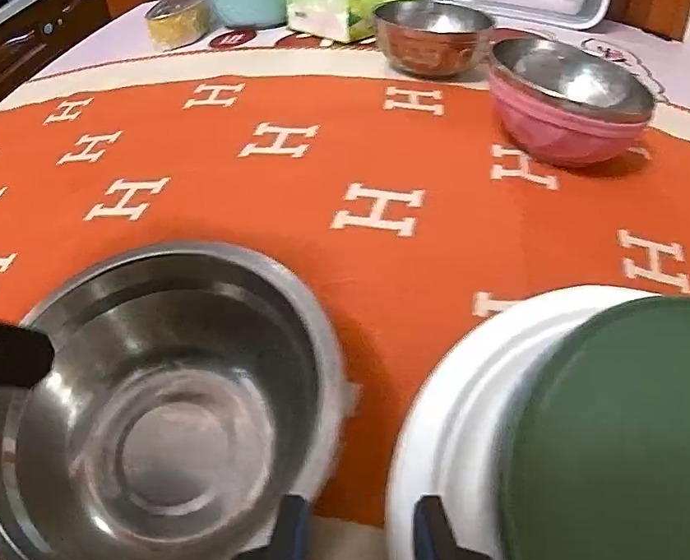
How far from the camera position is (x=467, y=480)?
169mm

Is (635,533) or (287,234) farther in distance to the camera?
(287,234)

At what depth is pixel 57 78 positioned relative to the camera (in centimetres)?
53.9

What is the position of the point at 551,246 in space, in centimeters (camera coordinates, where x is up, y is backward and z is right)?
(2.3, -27.7, 11.9)

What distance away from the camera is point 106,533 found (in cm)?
15.8

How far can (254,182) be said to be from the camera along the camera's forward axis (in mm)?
326

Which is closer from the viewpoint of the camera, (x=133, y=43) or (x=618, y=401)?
(x=618, y=401)

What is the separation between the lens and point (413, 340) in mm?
234

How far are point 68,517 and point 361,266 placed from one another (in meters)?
0.187

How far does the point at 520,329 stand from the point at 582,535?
0.321 ft

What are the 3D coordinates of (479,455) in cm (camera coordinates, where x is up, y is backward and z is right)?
(-6.5, -17.6, 5.1)

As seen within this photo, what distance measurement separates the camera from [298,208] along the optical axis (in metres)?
0.304

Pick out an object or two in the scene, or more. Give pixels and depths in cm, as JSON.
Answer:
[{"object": "small yellow tin", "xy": [177, 19], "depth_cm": 51.5}, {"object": "white plate", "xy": [440, 437], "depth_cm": 18.1}, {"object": "pink bowl", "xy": [564, 130], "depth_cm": 29.0}, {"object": "flat dark green plate", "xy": [678, 496], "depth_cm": 14.2}]

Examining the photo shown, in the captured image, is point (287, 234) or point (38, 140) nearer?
point (287, 234)

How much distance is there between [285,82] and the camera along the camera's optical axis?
43.4 cm

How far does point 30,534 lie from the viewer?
0.441 feet

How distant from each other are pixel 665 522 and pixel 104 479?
21.7 cm

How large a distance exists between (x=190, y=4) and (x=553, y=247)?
512 millimetres
